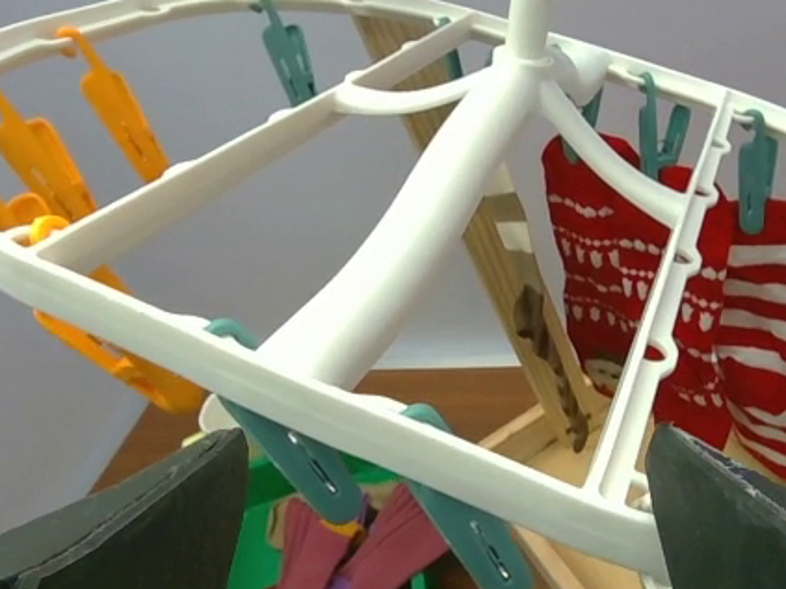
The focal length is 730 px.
Question: If a gradient fades the image to black at its bottom edge, which of the orange clip at (30, 147) or the teal clip at (285, 45) would be dimmed more?
A. the orange clip B. the teal clip
Answer: A

Question: As the wrist camera sees it, which direction, right or left, brings the gripper toward contact with the teal clip at (285, 45)?
A. right B. left
Answer: B

Question: Which direction would be a mistaken instruction for sliding from the orange clip at (30, 147) over to the teal clip at (285, 45) in this image, left or right?
A. right B. left
Answer: B

Question: Would turning the camera to the left make the orange clip at (30, 147) drift toward the edge of the frame?
A. yes B. no
Answer: B

